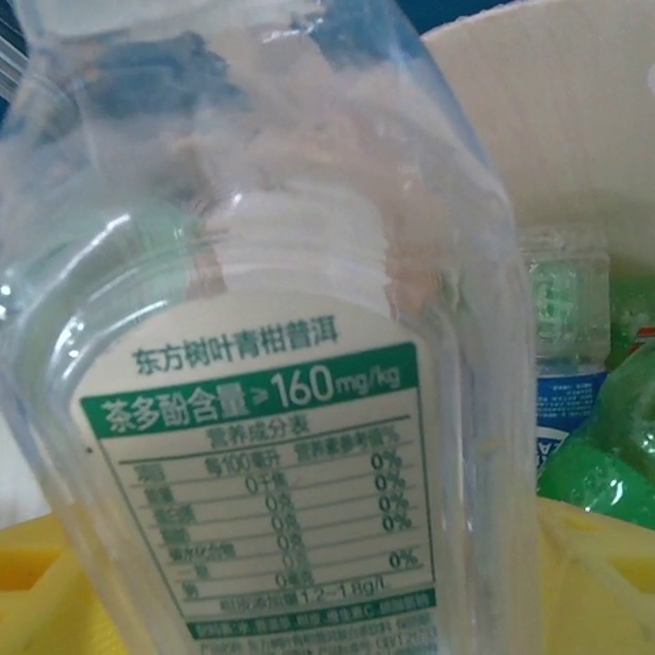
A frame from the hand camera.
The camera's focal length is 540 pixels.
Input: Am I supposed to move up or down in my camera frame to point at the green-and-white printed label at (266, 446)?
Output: up
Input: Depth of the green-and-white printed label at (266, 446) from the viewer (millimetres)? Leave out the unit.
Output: 58
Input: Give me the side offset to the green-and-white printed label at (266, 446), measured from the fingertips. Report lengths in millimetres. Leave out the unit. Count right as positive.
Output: -8
